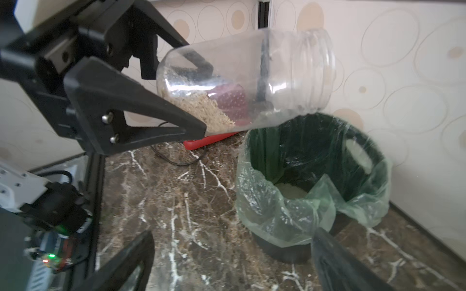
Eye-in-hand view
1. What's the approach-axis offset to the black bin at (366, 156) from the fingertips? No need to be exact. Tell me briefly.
Around 159 mm to go.
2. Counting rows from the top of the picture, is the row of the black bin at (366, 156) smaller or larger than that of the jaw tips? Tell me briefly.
The row number is smaller for the black bin at (366, 156).
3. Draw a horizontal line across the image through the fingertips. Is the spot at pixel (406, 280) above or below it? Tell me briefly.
The spot at pixel (406, 280) appears below the fingertips in the image.
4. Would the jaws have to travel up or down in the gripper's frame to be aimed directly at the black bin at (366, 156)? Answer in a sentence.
Shift down.
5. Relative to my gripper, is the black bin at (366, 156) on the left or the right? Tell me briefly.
Right, I think.
